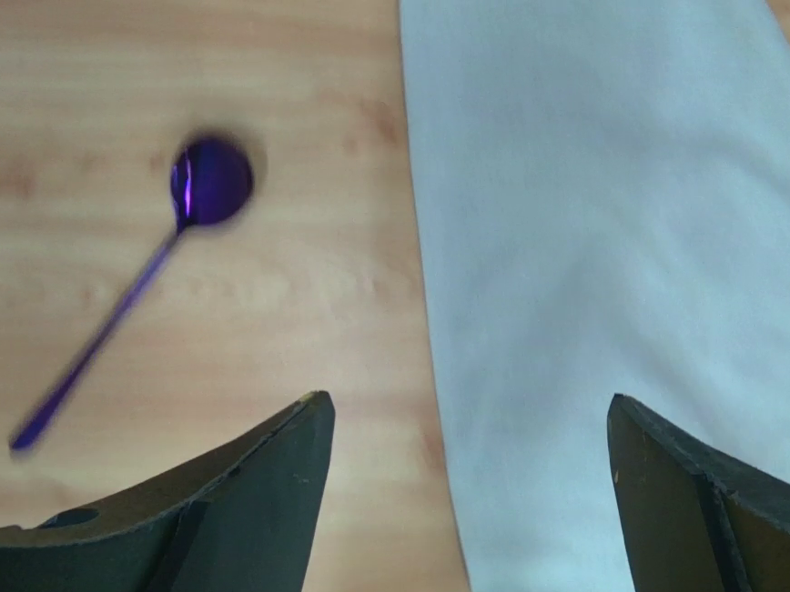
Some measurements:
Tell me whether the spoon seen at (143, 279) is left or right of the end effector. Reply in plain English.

Relative to my fingers, the spoon seen at (143, 279) is on my left.

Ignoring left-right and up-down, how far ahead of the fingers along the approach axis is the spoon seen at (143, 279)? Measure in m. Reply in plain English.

The along-axis distance from the fingertips to the spoon seen at (143, 279) works out to 0.138 m.

